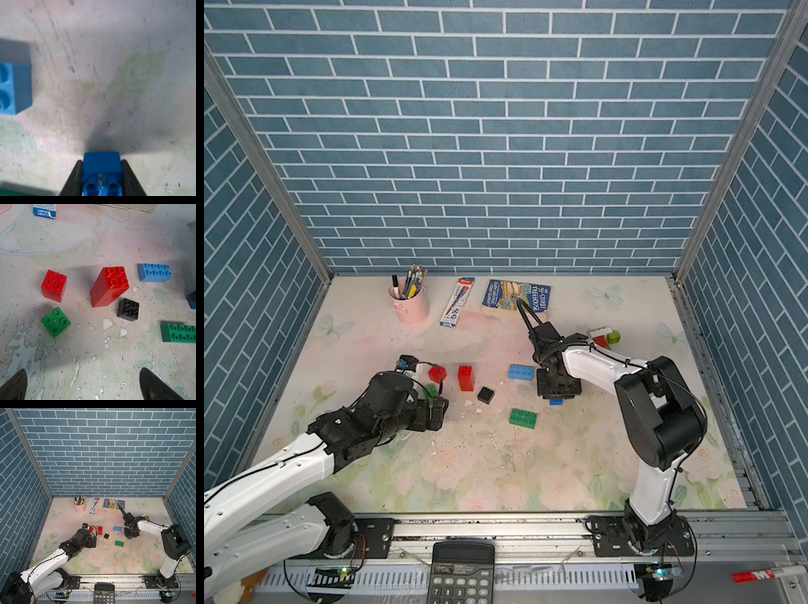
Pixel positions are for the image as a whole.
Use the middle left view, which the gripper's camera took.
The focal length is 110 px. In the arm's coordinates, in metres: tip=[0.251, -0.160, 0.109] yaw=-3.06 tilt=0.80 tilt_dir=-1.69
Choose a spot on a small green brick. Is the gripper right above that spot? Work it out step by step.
Small green brick: at (55, 322)
Going straight down, the gripper lands at: (70, 357)
Error right in the image ≈ -0.026 m
Error up in the image ≈ 0.047 m
Image right, in the arm's axes = (cos(yaw), sin(yaw)) = (cos(-3.06), sin(-3.06)) = (-0.997, -0.082)
Image up, in the arm's axes = (-sin(yaw), cos(yaw)) = (0.082, -0.997)
Move = error right * image right + error up * image up = -0.026 * (-0.997, -0.082) + 0.047 * (0.082, -0.997) = (0.030, -0.045) m
Target = tip + move = (0.251, -0.160) + (0.030, -0.045) = (0.281, -0.205) m
Distance to move = sqrt(0.030^2 + (-0.045)^2) = 0.054 m
Lined up (within 0.02 m)? 0.054 >= 0.02, so no
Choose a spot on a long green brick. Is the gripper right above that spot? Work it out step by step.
Long green brick: at (180, 333)
Going straight down, the gripper lands at: (70, 357)
Error right in the image ≈ 0.205 m
Error up in the image ≈ 0.036 m
Image right, in the arm's axes = (cos(yaw), sin(yaw)) = (cos(-3.06), sin(-3.06)) = (-0.997, -0.082)
Image up, in the arm's axes = (-sin(yaw), cos(yaw)) = (0.082, -0.997)
Move = error right * image right + error up * image up = 0.205 * (-0.997, -0.082) + 0.036 * (0.082, -0.997) = (-0.201, -0.053) m
Target = tip + move = (0.251, -0.160) + (-0.201, -0.053) = (0.050, -0.213) m
Distance to move = sqrt((-0.201)^2 + (-0.053)^2) = 0.208 m
Lined up (within 0.02 m)? 0.208 >= 0.02, so no
